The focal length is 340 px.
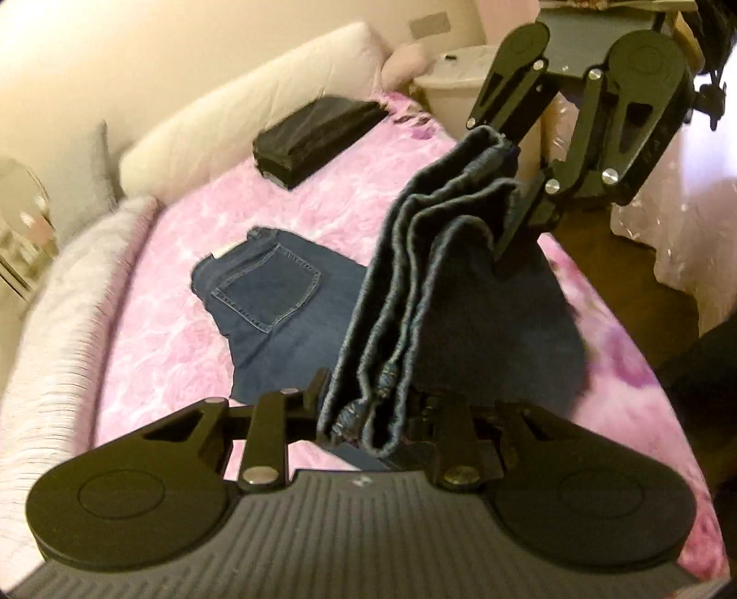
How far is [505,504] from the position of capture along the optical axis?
0.170 ft

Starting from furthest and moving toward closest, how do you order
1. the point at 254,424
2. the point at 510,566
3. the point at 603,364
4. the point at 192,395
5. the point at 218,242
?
the point at 218,242 → the point at 192,395 → the point at 603,364 → the point at 254,424 → the point at 510,566

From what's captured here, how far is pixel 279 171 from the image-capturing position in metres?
0.80

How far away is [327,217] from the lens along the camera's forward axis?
657 millimetres

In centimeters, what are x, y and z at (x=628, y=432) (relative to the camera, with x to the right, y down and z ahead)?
(26.3, 13.0, 25.8)

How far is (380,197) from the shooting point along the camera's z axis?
0.63 m

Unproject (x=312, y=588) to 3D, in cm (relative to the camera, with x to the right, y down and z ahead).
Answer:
(-0.8, 4.0, 3.6)

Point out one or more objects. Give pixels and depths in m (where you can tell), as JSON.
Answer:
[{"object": "white bin", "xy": [461, 83]}, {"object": "folded black garment", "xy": [318, 133], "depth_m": 0.803}, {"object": "white headboard cushion", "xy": [258, 119]}, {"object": "pink bed cover", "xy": [184, 239]}]

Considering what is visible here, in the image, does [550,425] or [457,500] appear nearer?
[457,500]

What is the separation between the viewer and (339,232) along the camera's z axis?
613 millimetres

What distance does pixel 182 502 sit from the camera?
4.9cm

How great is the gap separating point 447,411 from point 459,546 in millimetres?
50

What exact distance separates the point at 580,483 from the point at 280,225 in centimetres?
71.3

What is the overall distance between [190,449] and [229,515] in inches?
0.95

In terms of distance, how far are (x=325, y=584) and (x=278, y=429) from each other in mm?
51

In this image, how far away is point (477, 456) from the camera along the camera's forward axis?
0.07m

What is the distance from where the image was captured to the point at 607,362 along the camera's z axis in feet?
1.01

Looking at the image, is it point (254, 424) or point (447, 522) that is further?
point (254, 424)
